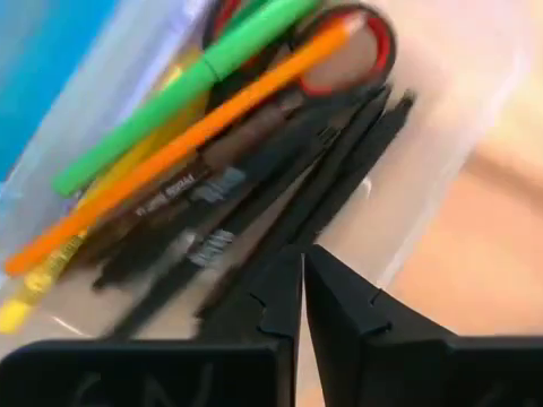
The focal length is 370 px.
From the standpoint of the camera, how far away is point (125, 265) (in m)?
0.164

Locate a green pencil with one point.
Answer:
(198, 85)

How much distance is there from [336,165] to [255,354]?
0.445ft

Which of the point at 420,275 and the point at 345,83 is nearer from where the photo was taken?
the point at 345,83

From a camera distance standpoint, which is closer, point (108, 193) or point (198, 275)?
point (108, 193)

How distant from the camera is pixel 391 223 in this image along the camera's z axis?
175 millimetres

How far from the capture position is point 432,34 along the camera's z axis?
0.169 meters

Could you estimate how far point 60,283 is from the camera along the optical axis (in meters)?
0.165

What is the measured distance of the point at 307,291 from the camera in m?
0.094

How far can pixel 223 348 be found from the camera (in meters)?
0.033

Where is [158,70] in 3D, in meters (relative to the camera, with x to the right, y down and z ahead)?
(-0.050, -0.060, 0.165)

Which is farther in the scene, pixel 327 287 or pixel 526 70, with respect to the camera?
pixel 526 70

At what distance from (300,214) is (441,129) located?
8.0 centimetres

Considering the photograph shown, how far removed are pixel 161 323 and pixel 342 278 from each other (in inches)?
4.65

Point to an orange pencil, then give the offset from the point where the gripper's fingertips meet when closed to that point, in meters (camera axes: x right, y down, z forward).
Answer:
[205,129], offset (-0.036, -0.045, 0.025)

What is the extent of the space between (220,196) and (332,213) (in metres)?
0.051

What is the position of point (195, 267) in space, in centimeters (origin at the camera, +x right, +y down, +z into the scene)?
(-3.4, 2.8, 16.3)

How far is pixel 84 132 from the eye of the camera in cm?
16.5

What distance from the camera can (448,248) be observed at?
0.178m

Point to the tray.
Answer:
(447, 136)
